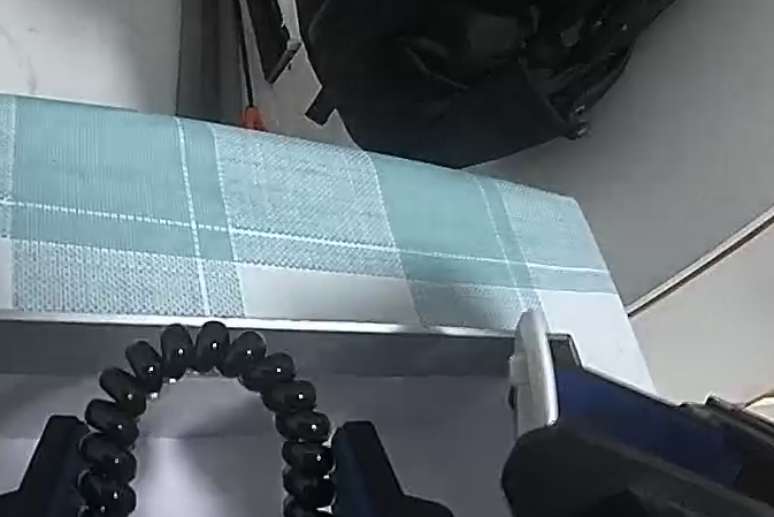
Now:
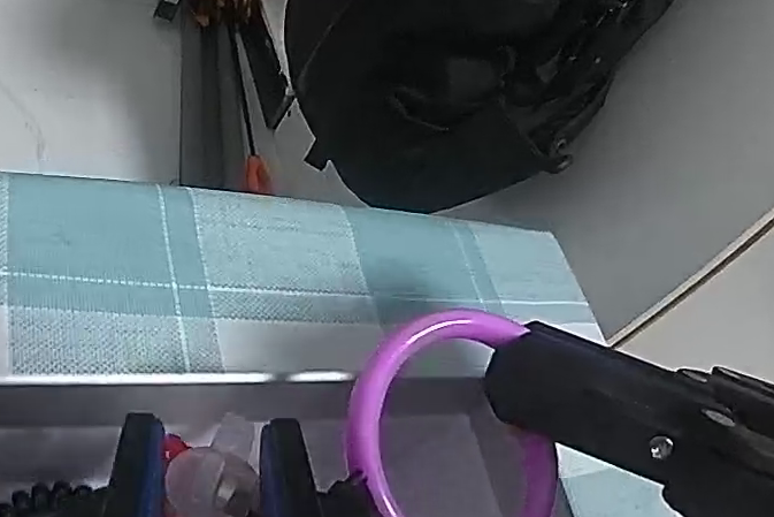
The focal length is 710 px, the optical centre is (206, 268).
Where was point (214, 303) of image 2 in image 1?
[235, 246]
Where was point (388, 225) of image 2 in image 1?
[414, 176]
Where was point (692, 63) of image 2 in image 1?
[717, 41]
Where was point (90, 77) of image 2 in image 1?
[87, 21]
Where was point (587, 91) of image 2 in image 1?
[609, 59]
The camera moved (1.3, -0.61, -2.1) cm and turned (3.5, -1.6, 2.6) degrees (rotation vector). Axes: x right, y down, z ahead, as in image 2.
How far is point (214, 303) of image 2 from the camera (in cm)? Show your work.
Same point in image 1: (235, 246)
Lens distortion: small
With the camera's turn undone = (235, 246) rotated by (-3.5, 1.6, -2.6) degrees = (255, 288)
Shift in x = 255 - 214 = 41 px
Pixels from centre = 255 - 206 = 49 px
Depth = (focal length × move right - pixels from centre × move ahead) / shift = (710 × 1.3 - 49 × (-2.1)) / 41 = (923 - (-102.9)) / 41 = 1025.9 / 41 = 25.0 cm
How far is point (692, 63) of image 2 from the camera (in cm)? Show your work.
Same point in image 1: (717, 41)
Lens distortion: too large to triangulate
Estimated depth ≈ 38.8 cm
